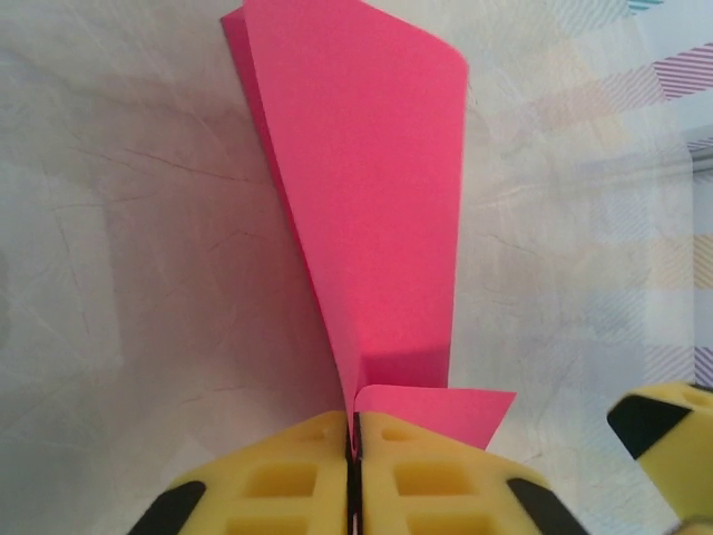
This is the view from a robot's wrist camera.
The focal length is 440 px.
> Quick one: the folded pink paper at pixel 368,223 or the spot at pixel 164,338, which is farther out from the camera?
The folded pink paper at pixel 368,223
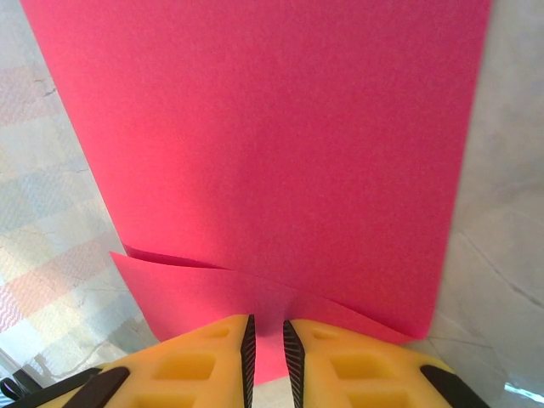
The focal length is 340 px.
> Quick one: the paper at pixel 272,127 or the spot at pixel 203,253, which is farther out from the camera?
The spot at pixel 203,253
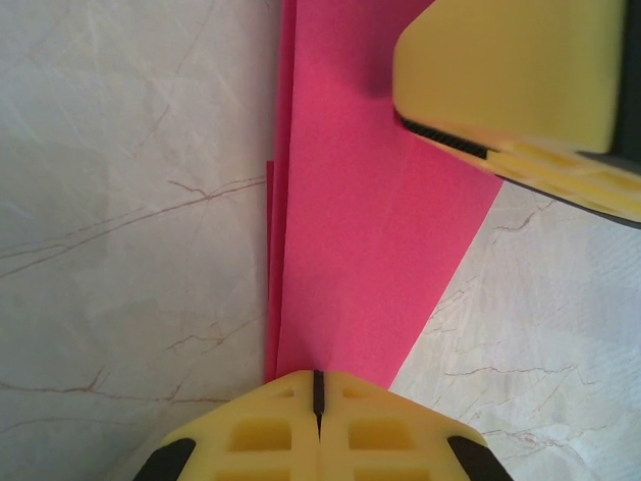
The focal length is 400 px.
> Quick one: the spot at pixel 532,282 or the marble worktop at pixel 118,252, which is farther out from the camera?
The spot at pixel 532,282
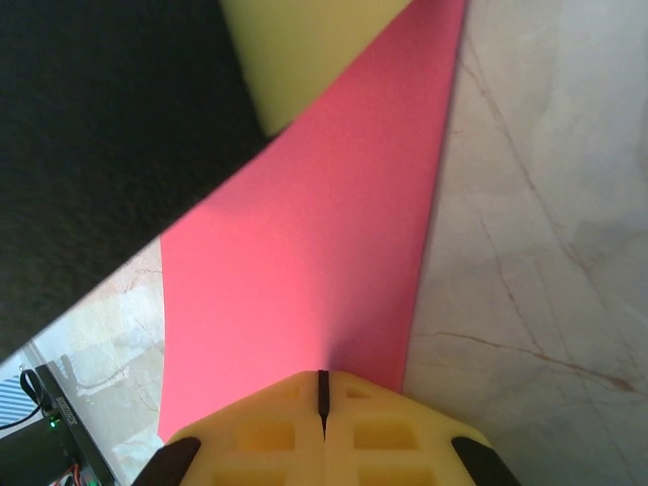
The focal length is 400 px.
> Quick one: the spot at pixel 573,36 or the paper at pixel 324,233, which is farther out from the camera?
The paper at pixel 324,233
